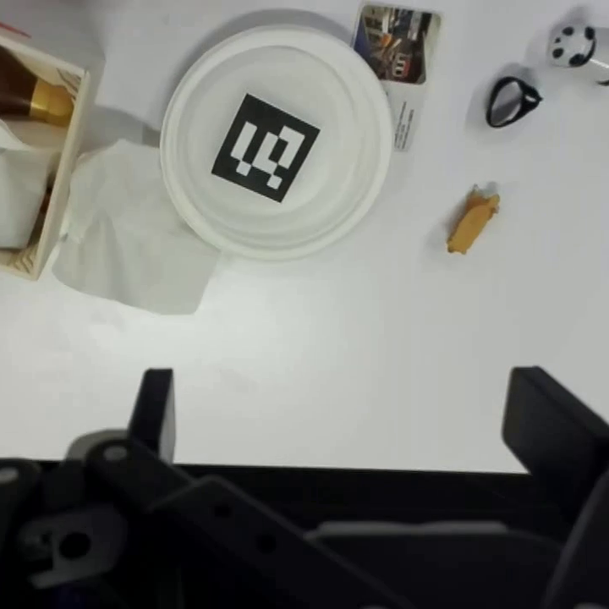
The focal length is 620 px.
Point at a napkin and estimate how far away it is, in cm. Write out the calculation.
Location: (137, 237)
Endpoints: (124, 304), (159, 163)
Size in the image = √((159 − 124)² + (304 − 163)²) = 145 px
Actual size ≈ 10.3 cm
Distance from the camera = focal length × actual size ÷ size in the image = 620 × 10.3 ÷ 145 = 44.0 cm
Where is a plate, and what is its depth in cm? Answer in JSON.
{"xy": [344, 168], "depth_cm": 42.6}
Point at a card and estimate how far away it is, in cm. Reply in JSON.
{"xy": [398, 51], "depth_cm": 39.4}
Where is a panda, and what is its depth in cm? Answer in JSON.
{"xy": [603, 57], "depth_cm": 39.3}
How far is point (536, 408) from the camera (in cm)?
14.4
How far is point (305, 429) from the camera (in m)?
0.54
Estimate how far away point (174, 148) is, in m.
0.41
